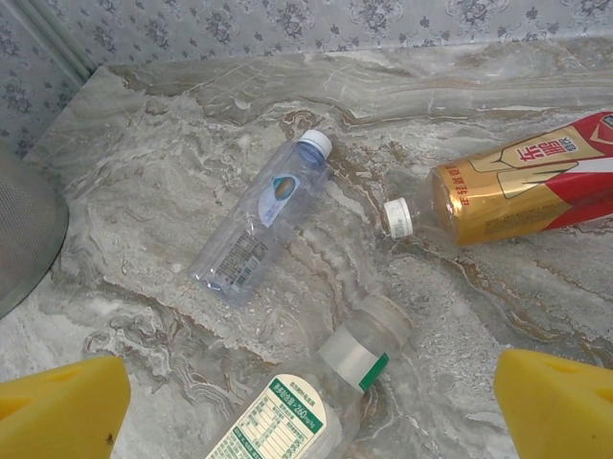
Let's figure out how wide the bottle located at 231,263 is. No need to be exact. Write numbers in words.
Six centimetres.
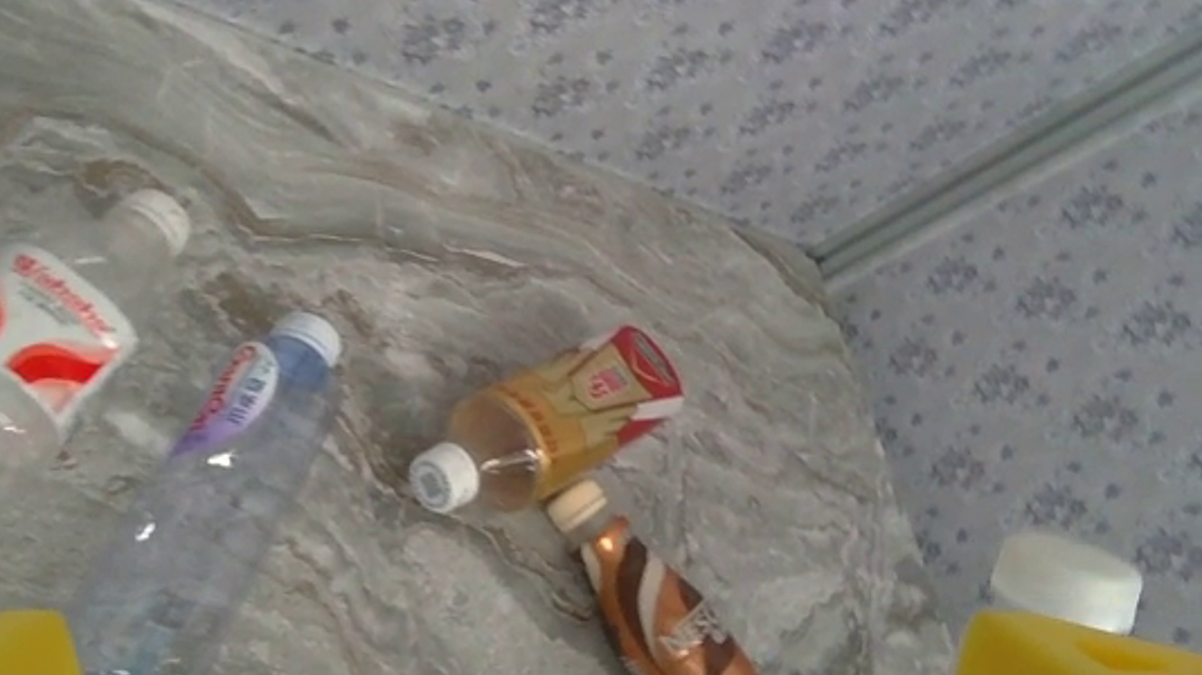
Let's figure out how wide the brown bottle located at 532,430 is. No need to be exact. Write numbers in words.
Six centimetres.
